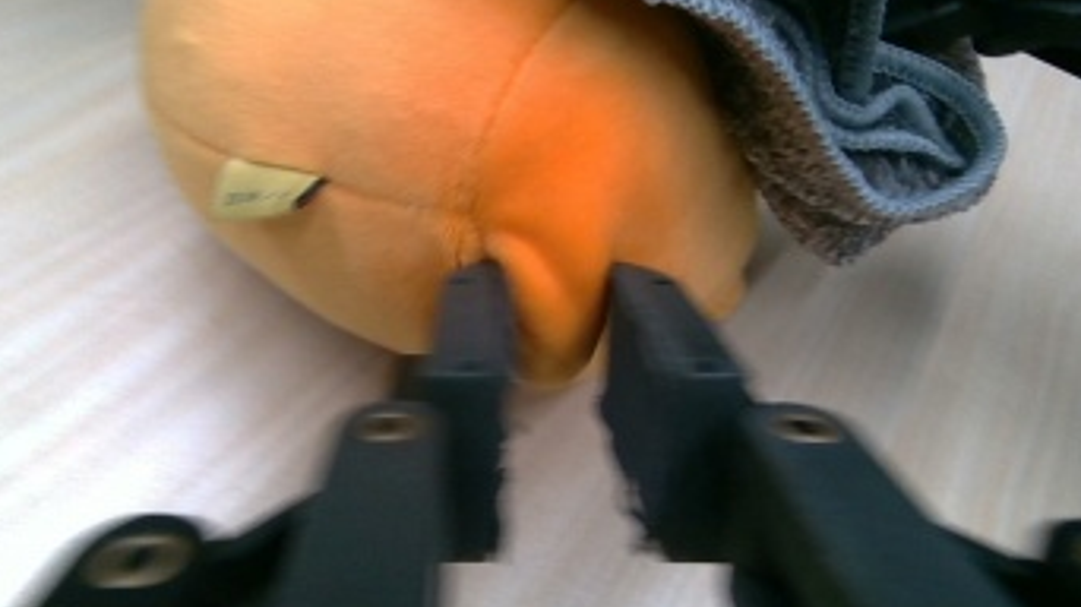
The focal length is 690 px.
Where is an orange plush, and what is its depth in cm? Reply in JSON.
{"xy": [434, 105], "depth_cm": 10.5}
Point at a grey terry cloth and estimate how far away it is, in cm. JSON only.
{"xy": [870, 131], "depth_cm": 13.4}
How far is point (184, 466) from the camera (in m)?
0.147
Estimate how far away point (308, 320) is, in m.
0.175
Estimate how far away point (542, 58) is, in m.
0.104
